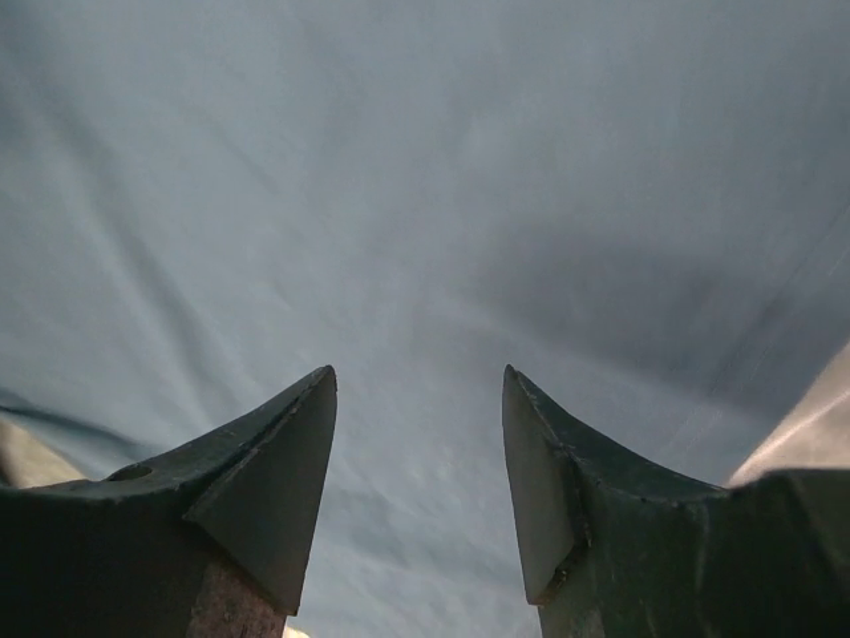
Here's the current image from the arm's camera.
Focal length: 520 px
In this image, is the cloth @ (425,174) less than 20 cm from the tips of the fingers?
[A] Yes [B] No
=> [A] Yes
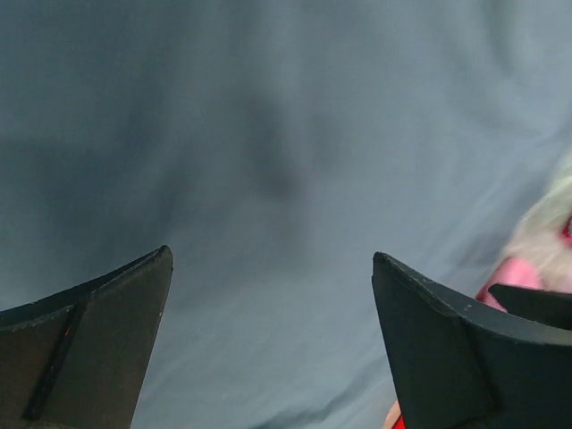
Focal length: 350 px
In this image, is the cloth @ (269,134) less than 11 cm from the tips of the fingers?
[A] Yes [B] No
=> [A] Yes
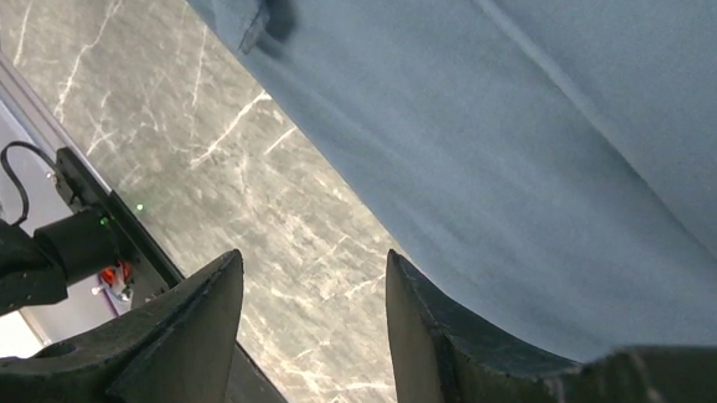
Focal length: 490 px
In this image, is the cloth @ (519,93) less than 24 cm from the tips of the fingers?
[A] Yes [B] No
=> [A] Yes
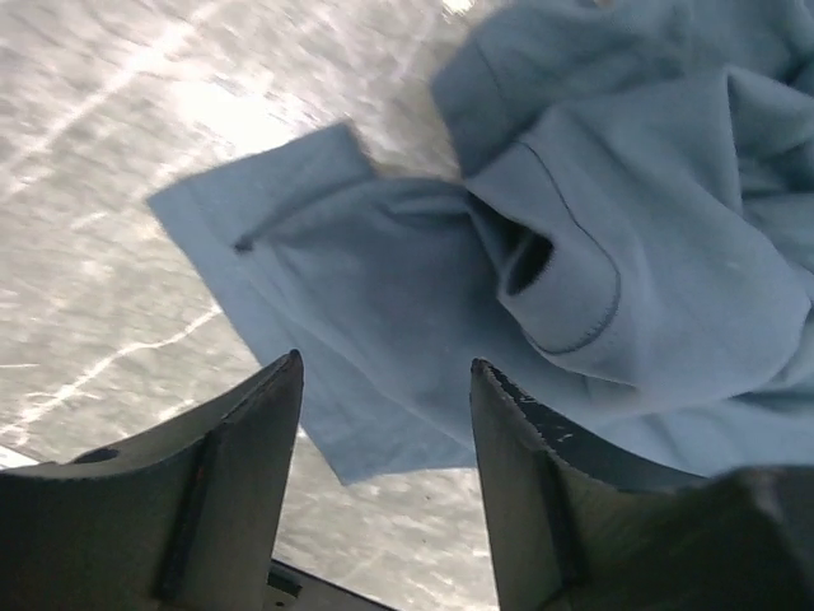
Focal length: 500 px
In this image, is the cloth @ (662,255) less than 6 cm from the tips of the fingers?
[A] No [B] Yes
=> [A] No
